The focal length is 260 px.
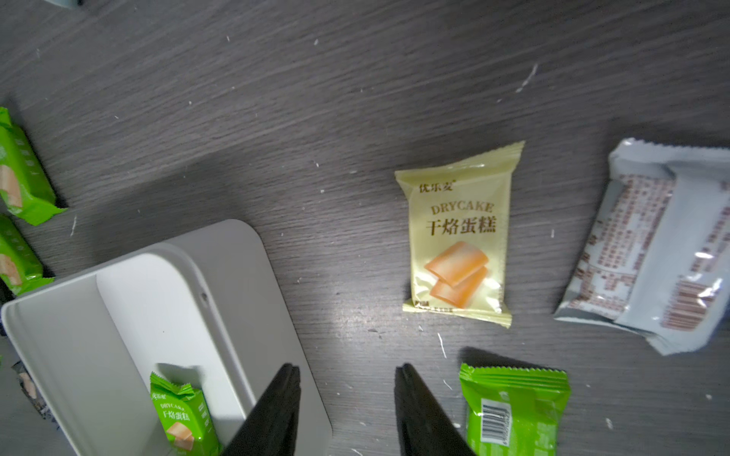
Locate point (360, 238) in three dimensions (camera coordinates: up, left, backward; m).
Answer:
(-0.005, -0.003, -0.154)

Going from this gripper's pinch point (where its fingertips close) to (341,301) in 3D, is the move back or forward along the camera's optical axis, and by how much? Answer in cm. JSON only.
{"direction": "forward", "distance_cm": 7.3}

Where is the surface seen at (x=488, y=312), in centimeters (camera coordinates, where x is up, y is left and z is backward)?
(-3.9, -6.7, -12.9)

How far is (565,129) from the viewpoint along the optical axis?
11.4 centimetres

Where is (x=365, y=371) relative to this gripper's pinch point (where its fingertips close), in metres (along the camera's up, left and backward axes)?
(-0.041, -0.006, -0.082)

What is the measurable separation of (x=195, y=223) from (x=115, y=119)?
0.290ft

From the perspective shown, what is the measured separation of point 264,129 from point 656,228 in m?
0.191

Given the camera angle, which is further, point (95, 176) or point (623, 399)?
point (95, 176)

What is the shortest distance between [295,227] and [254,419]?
0.356ft

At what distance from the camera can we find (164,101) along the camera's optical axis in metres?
0.168

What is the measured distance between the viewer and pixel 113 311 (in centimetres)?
21.4

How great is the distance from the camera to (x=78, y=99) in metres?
0.188

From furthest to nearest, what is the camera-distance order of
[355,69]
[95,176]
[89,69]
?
[95,176]
[89,69]
[355,69]

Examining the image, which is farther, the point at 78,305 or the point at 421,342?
the point at 78,305

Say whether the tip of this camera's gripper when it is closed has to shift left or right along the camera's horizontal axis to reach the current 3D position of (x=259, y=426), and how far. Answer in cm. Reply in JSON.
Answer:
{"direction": "left", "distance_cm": 2.4}

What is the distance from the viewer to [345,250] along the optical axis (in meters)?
0.158

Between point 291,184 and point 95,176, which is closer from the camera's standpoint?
point 291,184

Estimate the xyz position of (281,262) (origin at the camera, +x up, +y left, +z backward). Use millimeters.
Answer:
(-21, 50, -173)

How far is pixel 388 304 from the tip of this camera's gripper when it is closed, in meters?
0.068

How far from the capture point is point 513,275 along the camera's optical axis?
13.5cm

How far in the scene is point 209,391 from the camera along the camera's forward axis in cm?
21.7

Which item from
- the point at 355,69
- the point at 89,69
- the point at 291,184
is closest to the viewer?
the point at 355,69

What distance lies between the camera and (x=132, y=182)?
0.194m

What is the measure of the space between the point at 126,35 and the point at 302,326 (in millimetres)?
212

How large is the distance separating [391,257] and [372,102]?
8.0 cm

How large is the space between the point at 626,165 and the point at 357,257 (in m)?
0.128

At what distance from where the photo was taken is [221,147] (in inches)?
6.48
